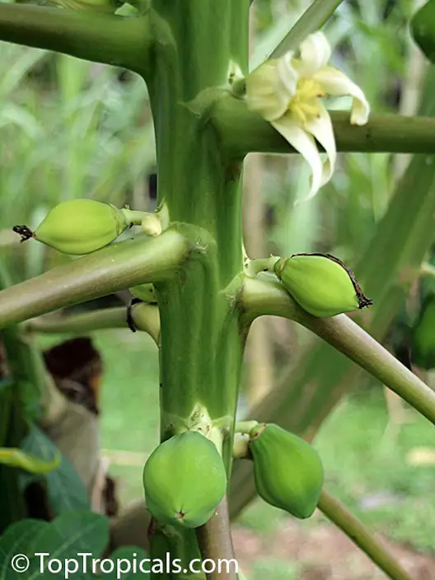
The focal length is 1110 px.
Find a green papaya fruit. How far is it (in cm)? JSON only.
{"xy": [184, 480], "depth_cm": 53.8}
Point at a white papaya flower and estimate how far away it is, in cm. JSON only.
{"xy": [303, 102], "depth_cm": 52.0}
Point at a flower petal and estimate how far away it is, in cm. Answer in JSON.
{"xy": [325, 139], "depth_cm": 51.6}
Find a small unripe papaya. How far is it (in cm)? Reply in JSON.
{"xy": [78, 226], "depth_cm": 53.5}
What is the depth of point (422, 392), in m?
0.573
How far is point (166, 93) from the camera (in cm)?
56.2
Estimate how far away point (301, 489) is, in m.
0.598
